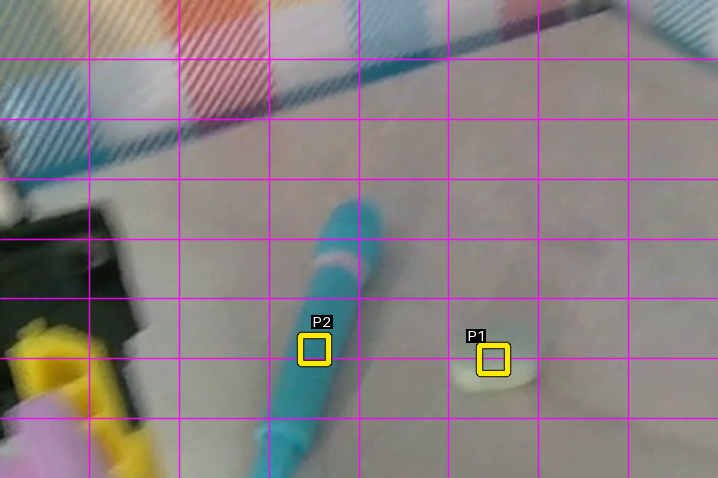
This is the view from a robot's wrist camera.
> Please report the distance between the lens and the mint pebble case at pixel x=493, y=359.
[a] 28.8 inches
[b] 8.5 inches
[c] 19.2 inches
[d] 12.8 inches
[c] 19.2 inches
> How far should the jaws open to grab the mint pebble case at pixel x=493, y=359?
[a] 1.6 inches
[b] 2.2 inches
[b] 2.2 inches
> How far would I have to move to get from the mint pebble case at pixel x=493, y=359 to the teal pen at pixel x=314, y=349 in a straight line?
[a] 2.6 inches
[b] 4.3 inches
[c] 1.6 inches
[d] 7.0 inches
[b] 4.3 inches
